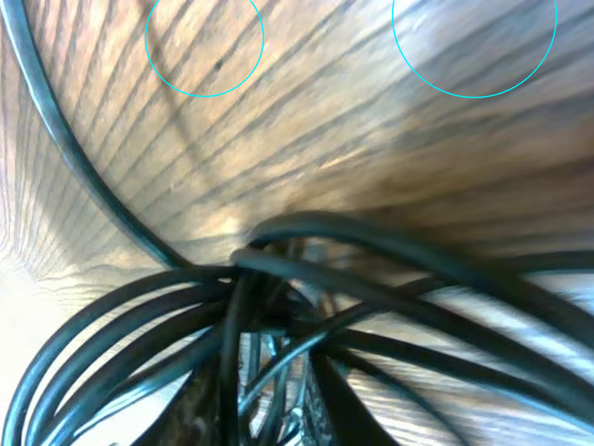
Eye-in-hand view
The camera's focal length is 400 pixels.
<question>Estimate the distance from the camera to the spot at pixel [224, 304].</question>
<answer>~11.3 centimeters.</answer>
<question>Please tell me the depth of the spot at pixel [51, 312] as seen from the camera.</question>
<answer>~41.8 centimeters.</answer>
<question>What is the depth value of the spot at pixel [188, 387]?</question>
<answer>~7.2 centimeters.</answer>
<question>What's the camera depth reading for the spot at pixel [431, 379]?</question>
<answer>~10.8 centimeters.</answer>
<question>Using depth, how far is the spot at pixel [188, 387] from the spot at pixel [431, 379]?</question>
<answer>~6.7 centimeters.</answer>
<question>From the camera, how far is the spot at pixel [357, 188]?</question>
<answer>~8.9 centimeters.</answer>
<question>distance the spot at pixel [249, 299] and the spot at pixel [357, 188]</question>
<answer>~4.3 centimeters.</answer>
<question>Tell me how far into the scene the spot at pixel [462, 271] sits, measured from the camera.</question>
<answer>~8.2 centimeters.</answer>
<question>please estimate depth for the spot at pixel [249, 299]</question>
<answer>~10.8 centimeters.</answer>
